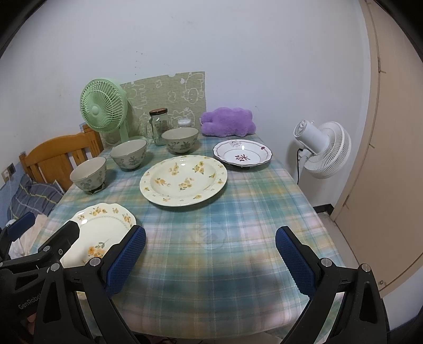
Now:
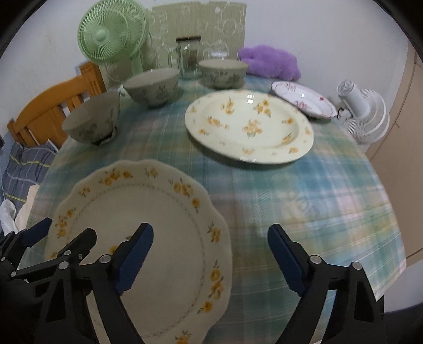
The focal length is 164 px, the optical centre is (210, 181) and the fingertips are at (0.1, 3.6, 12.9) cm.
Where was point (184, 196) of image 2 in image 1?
[127, 223]
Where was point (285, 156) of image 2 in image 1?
[190, 201]
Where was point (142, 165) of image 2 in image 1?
[111, 206]
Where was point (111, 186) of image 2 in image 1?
[96, 216]
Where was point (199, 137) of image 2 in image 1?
[143, 192]
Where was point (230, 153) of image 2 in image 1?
[156, 201]
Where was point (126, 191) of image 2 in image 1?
[103, 220]
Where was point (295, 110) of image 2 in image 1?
[221, 165]
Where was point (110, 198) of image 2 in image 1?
[94, 223]
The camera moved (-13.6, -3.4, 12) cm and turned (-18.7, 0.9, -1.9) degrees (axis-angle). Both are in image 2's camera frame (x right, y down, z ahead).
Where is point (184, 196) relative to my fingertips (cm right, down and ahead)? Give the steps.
In image 1: (127, 223)
Lens distortion: too large to triangulate
Estimated depth ~ 16.5 cm
Right of the camera = (x - centre x) * depth / focal length = (184 - 210) * 16.5 / 164 = -2.6 cm
Down from the camera = (y - centre y) * depth / focal length = (196 - 181) * 16.5 / 164 = 1.5 cm
From the fingertips = (right, down, depth) - fingertips = (-2.6, 1.5, 16.5) - (0.1, 3.6, 12.9) = (-2.7, -2.1, 3.6) cm
Between the fingers? no
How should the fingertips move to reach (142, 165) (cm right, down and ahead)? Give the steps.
In image 1: (111, 206)
Lens distortion: too large to triangulate
Estimated depth ~ 17.8 cm
Right of the camera ~ -7.9 cm
Down from the camera ~ -1.8 cm
From the fingertips = (right, down, depth) - fingertips = (-7.9, -1.8, 17.8) - (0.1, 3.6, 12.9) = (-8.0, -5.4, 4.9) cm
Between the fingers? no
